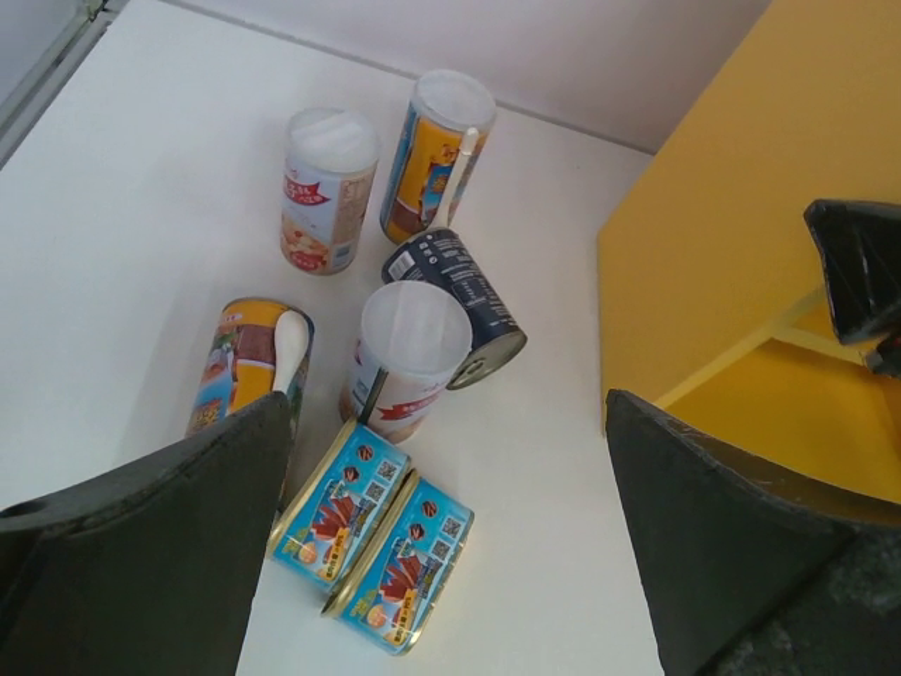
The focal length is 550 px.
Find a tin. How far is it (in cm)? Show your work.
Pixel: (386, 599)
Opposite edges: (364, 634), (447, 496)
Size in the image = √((447 − 364)² + (634 − 496)²) = 161 px
Physical size ≈ 9.0 cm
Depth = focal length × physical size / size in the image = 550 × 9.0 / 161 = 30.7 cm
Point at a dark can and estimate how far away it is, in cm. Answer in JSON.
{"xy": [432, 257], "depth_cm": 41.7}
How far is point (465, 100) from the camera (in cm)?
41.1
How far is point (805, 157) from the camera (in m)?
0.319
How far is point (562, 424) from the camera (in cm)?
45.9
